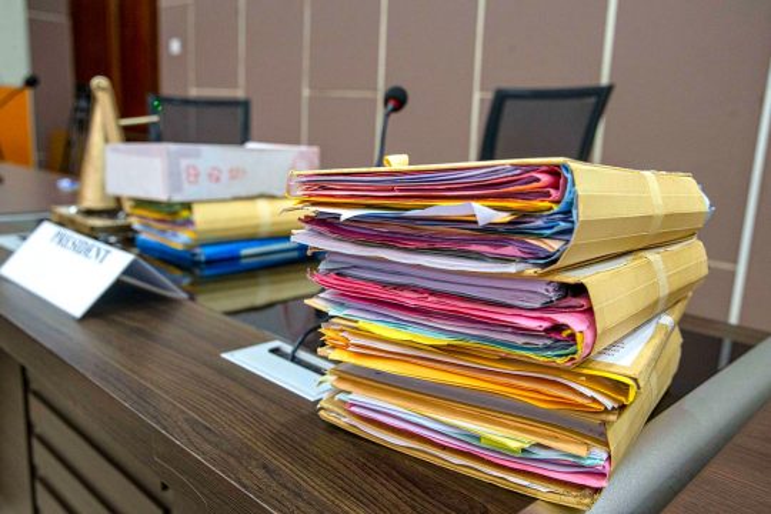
Which is more close to camera, the cardboard box seen at (203, 170) or the brown cardboard file seen at (601, 206)? the brown cardboard file
Which is more close to camera, the file folder seen at (501, 210) or the blue folder seen at (226, 254)? the file folder
Which is more close to camera, the white paper seen at (406, 256) or pixel (33, 286)? the white paper seen at (406, 256)
Is distance camera to pixel (467, 369) smaller than 30 centimeters? Write 1 for yes and 0 for no. 0
